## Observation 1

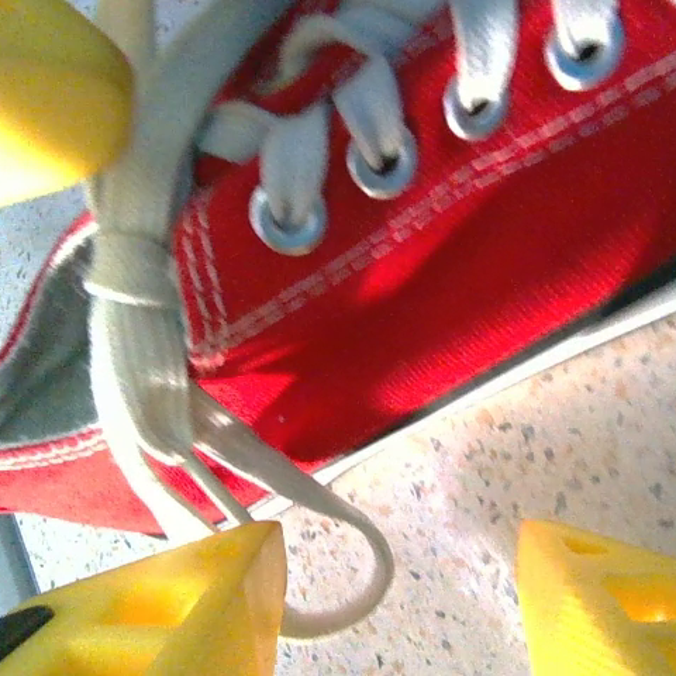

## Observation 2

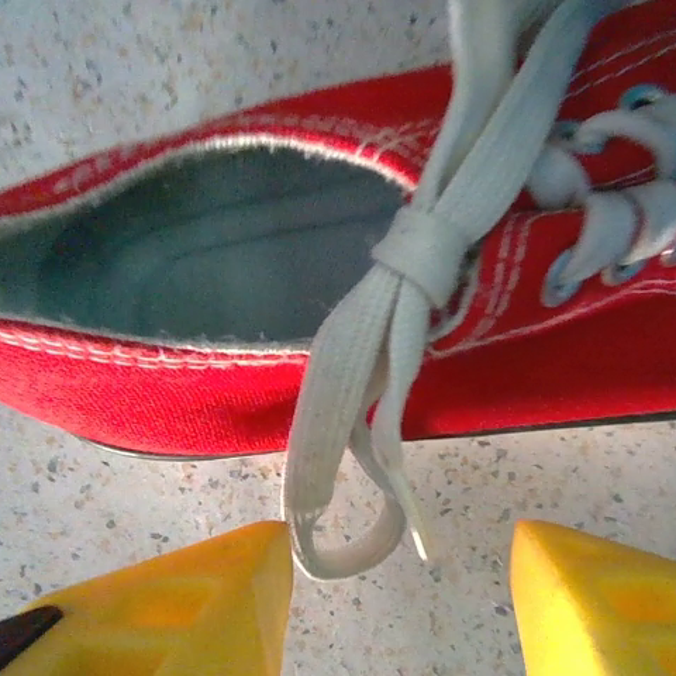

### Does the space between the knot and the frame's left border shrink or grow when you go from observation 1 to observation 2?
grow

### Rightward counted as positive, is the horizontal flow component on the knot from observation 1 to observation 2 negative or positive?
positive

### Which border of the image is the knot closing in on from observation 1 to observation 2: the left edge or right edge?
right edge

